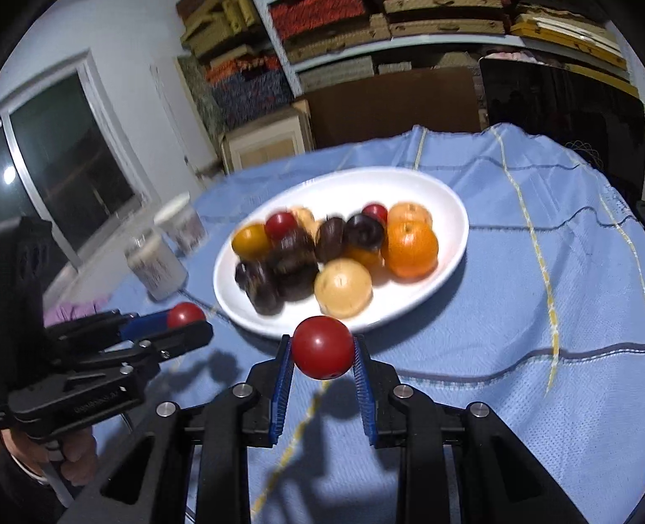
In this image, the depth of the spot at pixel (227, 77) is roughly 1.24 m.
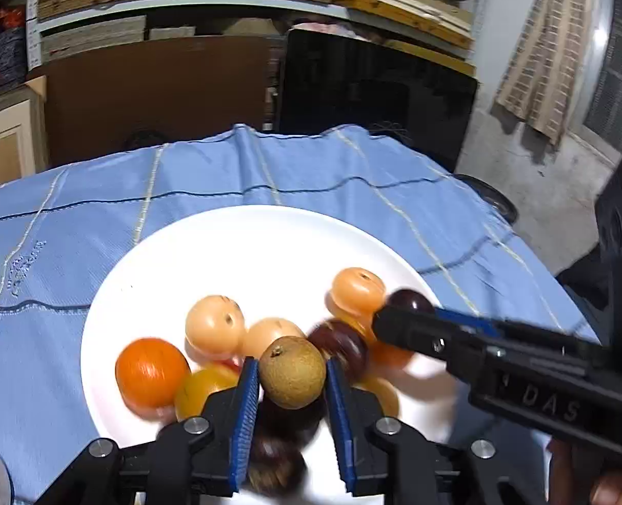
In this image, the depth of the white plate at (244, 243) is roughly 0.27 m.
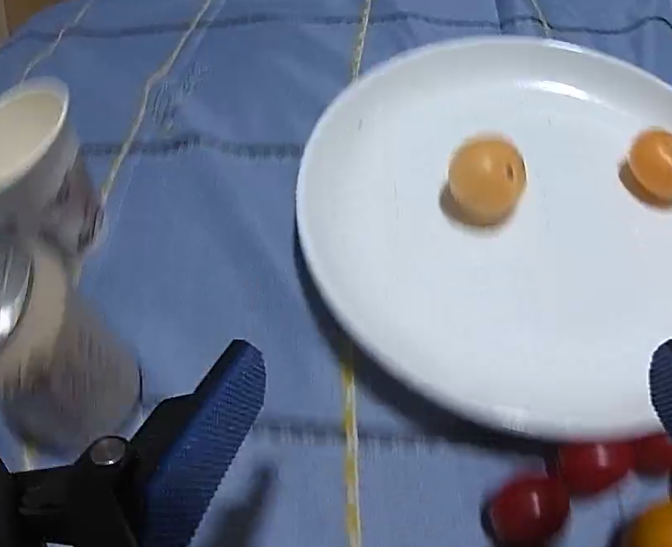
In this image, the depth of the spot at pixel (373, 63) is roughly 0.35 m.
